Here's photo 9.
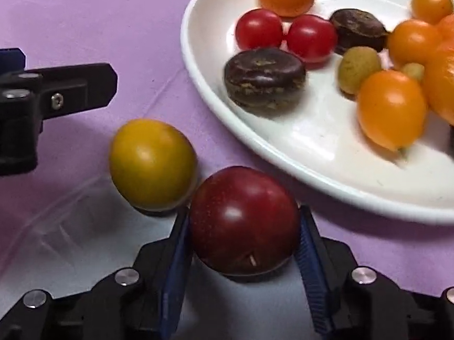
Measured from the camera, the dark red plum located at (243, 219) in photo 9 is 0.097 m away.
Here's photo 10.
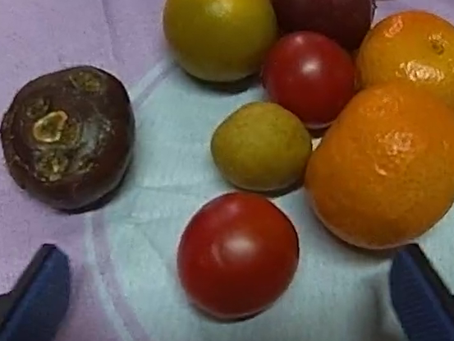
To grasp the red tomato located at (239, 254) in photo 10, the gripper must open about 0.031 m.
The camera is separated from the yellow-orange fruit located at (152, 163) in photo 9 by 0.120 m.
